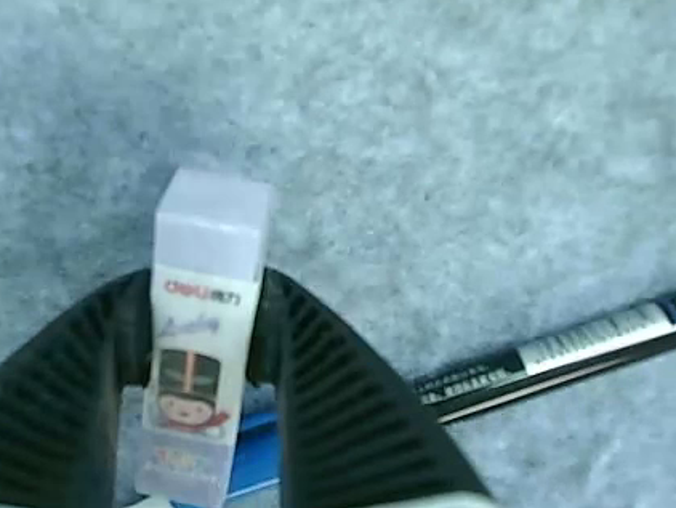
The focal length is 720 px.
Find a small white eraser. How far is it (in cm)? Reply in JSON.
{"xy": [209, 237], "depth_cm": 11.2}
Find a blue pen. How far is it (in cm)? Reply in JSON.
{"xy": [604, 337], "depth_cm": 14.2}
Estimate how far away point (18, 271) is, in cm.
14.7
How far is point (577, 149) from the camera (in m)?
0.133
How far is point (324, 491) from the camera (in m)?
0.081
